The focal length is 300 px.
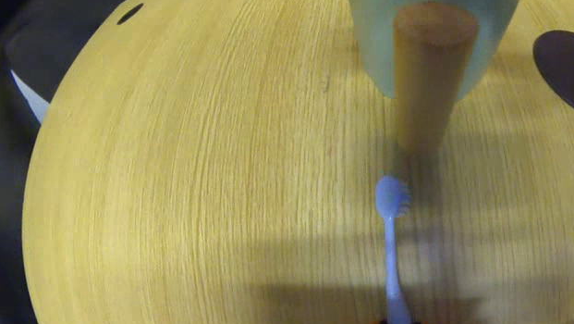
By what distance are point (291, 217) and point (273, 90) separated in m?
0.112

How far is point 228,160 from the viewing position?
0.715 ft

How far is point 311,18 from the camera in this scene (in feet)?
0.833

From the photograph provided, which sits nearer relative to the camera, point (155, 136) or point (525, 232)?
point (525, 232)

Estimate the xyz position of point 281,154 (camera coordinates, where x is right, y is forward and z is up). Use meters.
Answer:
(-0.004, 0.205, 0.006)

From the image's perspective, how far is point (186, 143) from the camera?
24.1 cm

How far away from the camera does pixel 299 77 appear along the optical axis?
8.92 inches

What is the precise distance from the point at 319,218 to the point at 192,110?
6.23 inches

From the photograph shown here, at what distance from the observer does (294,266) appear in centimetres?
17.4

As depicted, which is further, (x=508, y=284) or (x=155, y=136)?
(x=155, y=136)

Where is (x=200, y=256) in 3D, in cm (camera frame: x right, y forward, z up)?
(-6.8, 20.0, -7.2)

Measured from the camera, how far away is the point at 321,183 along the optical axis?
187 millimetres

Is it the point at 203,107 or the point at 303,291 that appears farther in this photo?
the point at 203,107

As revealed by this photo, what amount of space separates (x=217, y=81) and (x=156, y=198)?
121 mm

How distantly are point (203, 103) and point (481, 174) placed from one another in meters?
0.227

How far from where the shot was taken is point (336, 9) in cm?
24.9

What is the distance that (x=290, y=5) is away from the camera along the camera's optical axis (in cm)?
27.3

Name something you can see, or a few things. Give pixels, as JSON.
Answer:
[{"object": "toothbrush", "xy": [392, 260]}]
